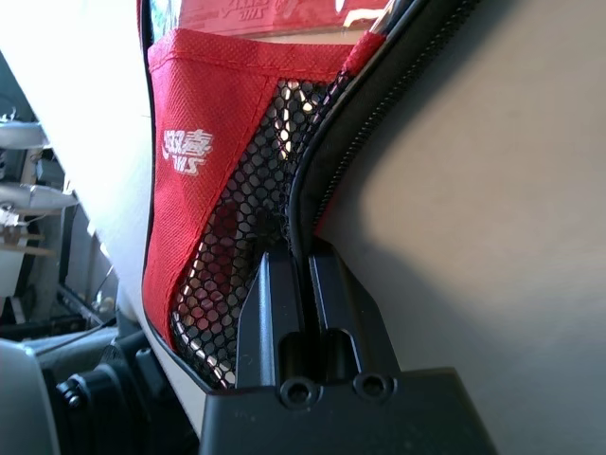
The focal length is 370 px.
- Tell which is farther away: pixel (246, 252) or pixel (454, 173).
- Pixel (246, 252).
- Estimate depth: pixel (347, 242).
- 13.1 cm.
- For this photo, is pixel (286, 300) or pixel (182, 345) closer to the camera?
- Pixel (286, 300).
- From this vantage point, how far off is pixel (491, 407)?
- 10.2 cm.
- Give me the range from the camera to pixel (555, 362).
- 9.2 cm.
